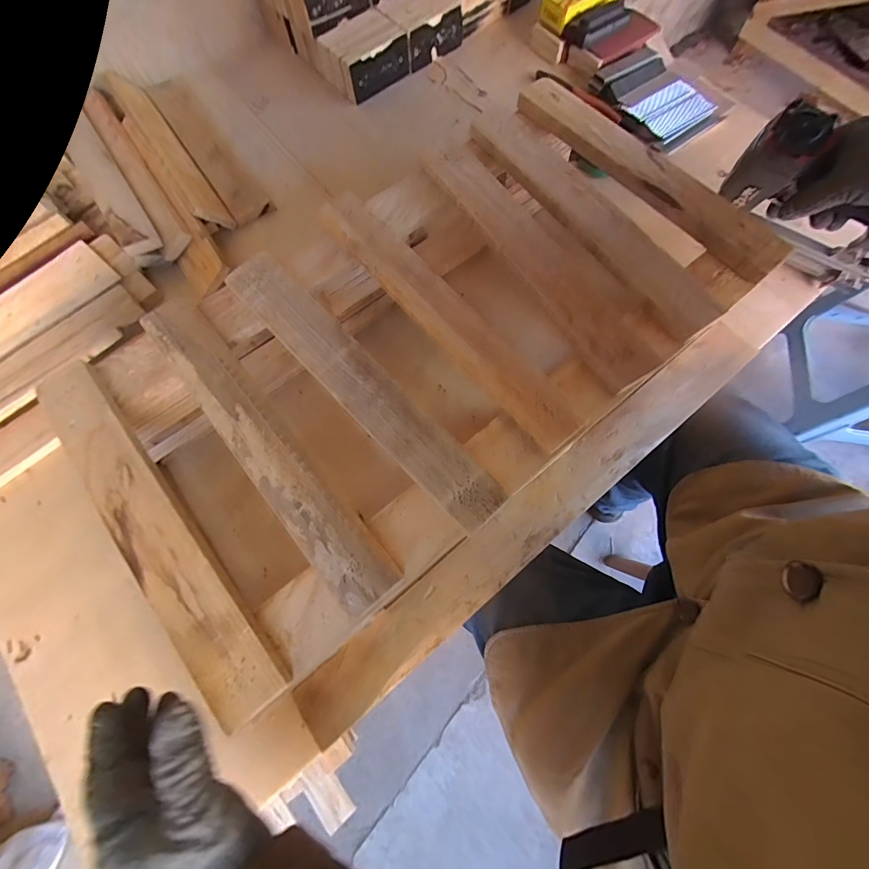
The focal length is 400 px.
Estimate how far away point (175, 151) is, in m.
0.591
